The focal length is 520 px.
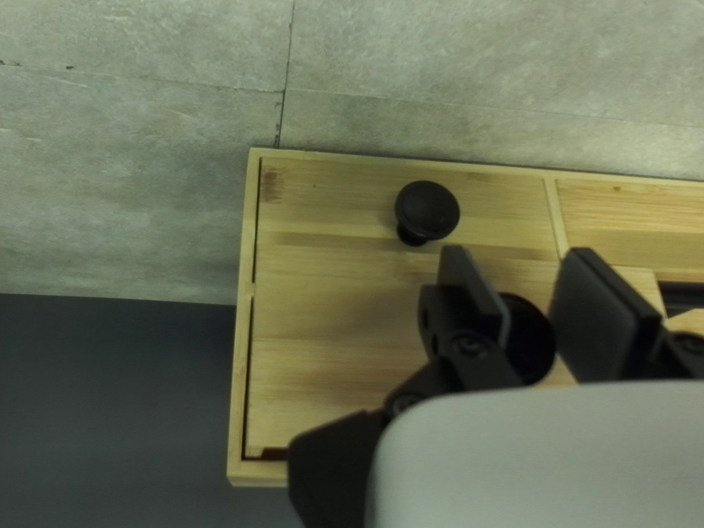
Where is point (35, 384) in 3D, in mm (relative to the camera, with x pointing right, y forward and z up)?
(-298, 469, -113)

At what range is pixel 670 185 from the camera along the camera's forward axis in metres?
0.311

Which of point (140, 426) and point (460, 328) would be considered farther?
point (140, 426)

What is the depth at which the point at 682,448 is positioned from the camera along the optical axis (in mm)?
75

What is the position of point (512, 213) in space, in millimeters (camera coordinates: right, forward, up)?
(78, 262, 25)

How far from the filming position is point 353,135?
27.2cm

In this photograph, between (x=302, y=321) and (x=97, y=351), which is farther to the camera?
(x=97, y=351)

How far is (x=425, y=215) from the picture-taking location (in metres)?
0.230

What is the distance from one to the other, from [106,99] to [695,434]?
252 millimetres

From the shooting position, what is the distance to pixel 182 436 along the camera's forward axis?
0.479m

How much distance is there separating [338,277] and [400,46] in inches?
3.93

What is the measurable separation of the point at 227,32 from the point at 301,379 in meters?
0.141

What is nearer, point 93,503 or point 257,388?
point 257,388

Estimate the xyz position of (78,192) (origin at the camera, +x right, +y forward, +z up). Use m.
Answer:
(-0.171, 0.314, 0.045)

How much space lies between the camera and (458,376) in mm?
107

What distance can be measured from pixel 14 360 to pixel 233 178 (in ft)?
1.094

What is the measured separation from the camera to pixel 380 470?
75 millimetres

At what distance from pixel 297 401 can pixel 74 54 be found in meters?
0.173

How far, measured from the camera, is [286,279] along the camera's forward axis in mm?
216

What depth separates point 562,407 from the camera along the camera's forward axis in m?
0.081

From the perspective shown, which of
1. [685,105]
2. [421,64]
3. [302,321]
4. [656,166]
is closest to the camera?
[302,321]

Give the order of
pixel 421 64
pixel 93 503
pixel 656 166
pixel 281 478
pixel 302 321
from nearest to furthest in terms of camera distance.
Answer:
pixel 281 478, pixel 302 321, pixel 421 64, pixel 656 166, pixel 93 503

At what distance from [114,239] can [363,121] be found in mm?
221
